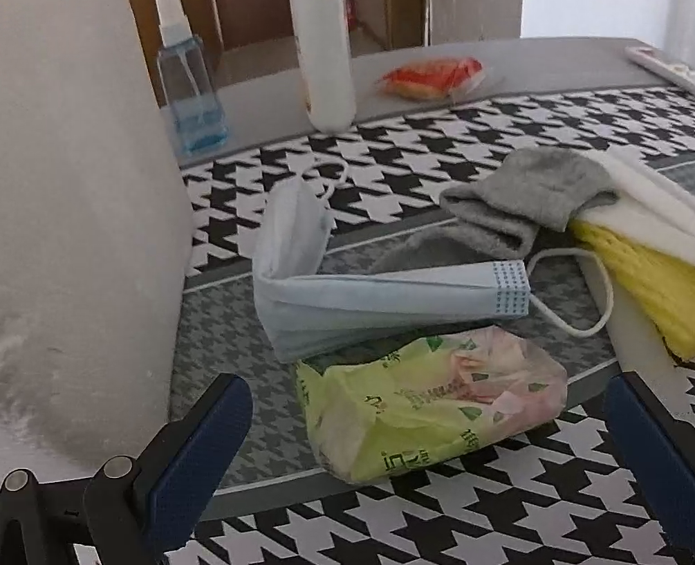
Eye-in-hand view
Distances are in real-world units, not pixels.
The spot at (x=508, y=505) and the spot at (x=335, y=341) sit about 8.7 centimetres from each other.
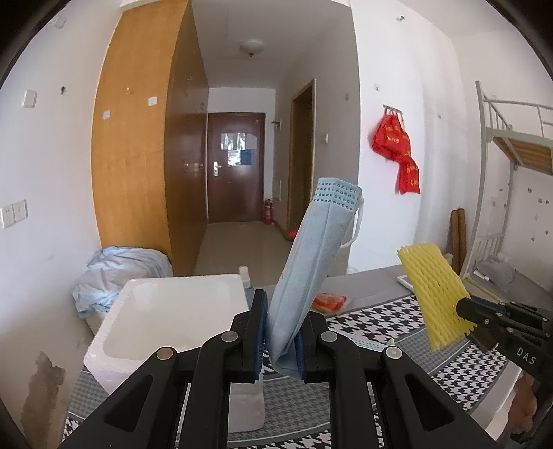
The spot at (x=235, y=261) and the spot at (x=238, y=265) sit about 12.1 centimetres from each other.
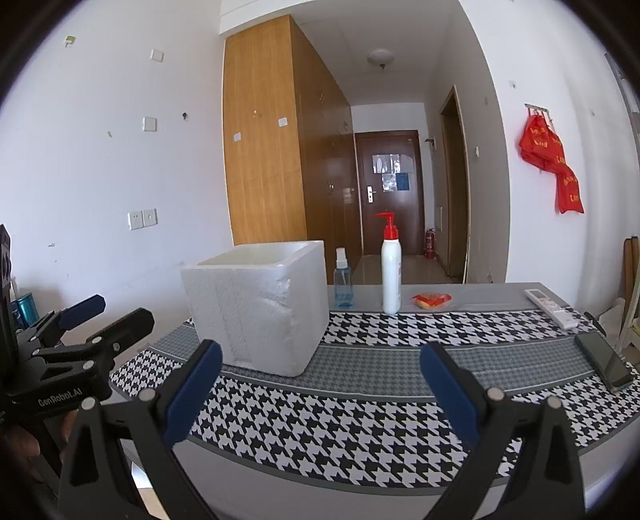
The spot at (x=345, y=93) and the spot at (x=481, y=161) sit about 242.3 centimetres from each other.
